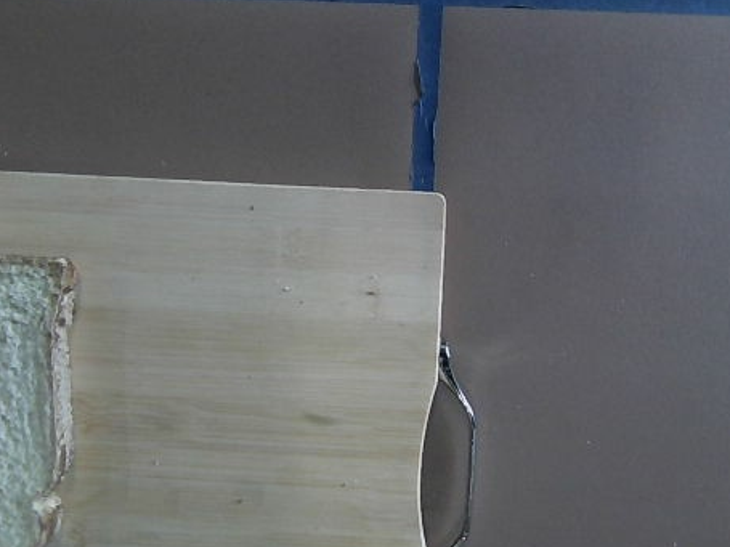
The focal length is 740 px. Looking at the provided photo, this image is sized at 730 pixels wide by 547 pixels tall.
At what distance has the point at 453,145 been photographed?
328 mm

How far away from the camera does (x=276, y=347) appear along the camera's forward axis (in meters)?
0.323

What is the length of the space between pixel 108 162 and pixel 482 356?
0.187m

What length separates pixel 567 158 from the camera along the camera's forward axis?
1.068 ft

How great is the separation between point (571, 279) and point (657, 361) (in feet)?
0.175

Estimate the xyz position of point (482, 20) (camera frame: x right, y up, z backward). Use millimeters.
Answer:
(51, 110, -326)

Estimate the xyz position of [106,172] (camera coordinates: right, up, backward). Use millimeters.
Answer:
(-114, 45, -336)

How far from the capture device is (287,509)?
32.4 centimetres

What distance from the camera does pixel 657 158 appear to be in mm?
324

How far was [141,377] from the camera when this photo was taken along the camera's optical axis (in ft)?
1.070

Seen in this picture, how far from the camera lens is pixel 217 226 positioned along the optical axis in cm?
32.4

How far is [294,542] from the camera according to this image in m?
0.325

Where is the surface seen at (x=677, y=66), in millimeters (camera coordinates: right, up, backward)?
(136, 90, -322)

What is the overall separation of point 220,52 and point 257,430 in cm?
16.6

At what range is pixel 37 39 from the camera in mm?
336

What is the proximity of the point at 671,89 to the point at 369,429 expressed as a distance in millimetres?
199

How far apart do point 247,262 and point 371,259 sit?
0.053 metres

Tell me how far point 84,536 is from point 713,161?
324 mm
